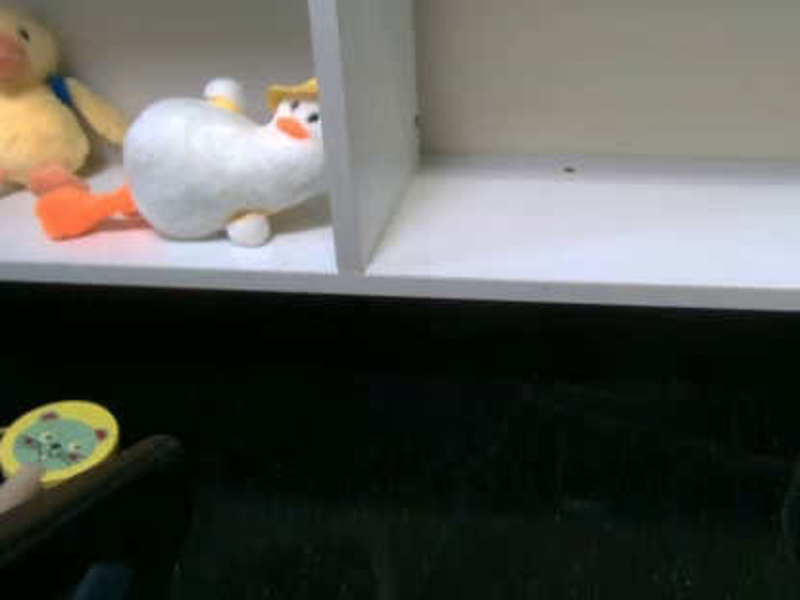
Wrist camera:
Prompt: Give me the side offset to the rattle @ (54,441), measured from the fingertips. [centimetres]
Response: 21.7 centimetres left

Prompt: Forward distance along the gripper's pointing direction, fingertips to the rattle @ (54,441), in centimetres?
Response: around 15.1 centimetres

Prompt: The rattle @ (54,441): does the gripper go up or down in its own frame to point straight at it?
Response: down

